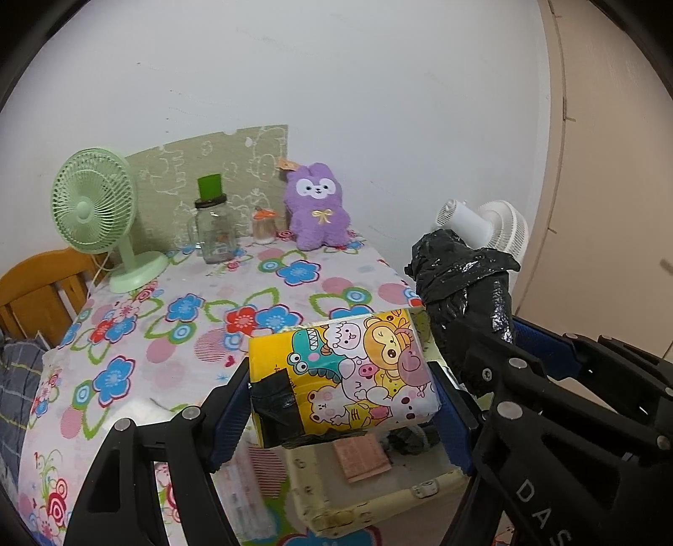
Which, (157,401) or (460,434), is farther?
(157,401)

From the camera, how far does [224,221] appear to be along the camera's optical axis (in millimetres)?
486

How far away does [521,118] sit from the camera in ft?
2.083

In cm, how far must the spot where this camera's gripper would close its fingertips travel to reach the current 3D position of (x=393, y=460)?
14.2

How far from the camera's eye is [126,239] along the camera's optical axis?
0.430 m

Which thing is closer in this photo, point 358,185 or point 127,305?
point 127,305

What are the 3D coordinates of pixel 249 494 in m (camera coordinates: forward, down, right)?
(0.155, 0.165, -0.074)

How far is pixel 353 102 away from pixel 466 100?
39.1 cm

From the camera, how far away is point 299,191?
0.546 metres

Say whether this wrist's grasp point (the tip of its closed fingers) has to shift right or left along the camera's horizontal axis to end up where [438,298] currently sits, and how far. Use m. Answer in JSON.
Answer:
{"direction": "right", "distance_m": 0.049}

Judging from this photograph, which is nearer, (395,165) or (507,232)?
(507,232)

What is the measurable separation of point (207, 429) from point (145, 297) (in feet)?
1.620

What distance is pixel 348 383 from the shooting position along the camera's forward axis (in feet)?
0.320

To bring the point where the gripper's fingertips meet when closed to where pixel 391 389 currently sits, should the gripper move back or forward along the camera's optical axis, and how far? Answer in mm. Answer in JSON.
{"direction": "back", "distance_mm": 34}

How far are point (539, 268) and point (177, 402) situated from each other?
1311mm

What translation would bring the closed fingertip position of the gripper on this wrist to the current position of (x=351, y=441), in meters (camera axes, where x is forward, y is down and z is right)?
(0.074, 0.097, 0.011)

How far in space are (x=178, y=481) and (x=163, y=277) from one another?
0.557m

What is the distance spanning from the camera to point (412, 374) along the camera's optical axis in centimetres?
10.0

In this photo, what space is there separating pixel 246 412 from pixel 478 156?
94.8 cm

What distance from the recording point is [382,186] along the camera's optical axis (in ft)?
2.255

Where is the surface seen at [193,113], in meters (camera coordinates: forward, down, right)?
(0.429, -0.427, -0.345)

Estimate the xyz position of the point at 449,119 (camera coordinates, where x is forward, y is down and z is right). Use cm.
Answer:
(60.8, -53.4, 33.6)

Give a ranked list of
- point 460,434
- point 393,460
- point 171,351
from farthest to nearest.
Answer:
point 171,351 → point 393,460 → point 460,434

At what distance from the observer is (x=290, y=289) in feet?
1.437

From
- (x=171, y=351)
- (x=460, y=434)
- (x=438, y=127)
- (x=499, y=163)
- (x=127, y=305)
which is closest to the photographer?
(x=460, y=434)

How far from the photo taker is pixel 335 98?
1.683ft

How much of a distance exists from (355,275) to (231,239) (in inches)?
11.00
